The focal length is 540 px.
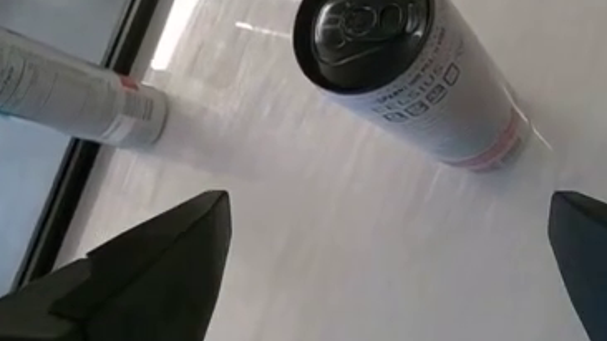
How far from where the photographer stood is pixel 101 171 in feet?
1.617

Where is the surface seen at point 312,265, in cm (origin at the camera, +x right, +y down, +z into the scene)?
(0.7, 6.1, 35.8)

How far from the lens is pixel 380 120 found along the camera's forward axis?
0.666 feet

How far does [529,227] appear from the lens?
286mm

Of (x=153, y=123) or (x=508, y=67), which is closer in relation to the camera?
(x=508, y=67)

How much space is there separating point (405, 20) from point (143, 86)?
1.042 feet

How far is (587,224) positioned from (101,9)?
2.200m

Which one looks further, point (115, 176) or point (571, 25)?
point (115, 176)

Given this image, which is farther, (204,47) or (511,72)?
(204,47)

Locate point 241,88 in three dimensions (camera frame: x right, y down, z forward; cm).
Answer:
(-4.8, -6.5, 42.1)

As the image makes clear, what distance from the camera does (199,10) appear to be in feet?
1.521

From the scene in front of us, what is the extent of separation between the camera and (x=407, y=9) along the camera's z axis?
0.174 metres

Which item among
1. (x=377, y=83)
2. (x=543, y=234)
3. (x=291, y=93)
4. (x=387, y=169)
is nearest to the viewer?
(x=377, y=83)

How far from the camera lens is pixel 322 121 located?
0.373m

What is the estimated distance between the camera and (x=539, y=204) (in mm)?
285

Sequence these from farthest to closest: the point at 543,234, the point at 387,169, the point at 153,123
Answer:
the point at 153,123 → the point at 387,169 → the point at 543,234

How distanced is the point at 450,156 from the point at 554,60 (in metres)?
0.095

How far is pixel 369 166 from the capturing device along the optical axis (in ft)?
1.139

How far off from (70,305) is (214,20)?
41.5cm

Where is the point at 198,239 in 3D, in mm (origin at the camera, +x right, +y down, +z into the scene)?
(-17, 11, 92)

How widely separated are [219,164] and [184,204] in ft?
1.056

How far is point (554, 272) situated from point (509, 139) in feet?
0.240

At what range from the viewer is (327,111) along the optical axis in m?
0.372
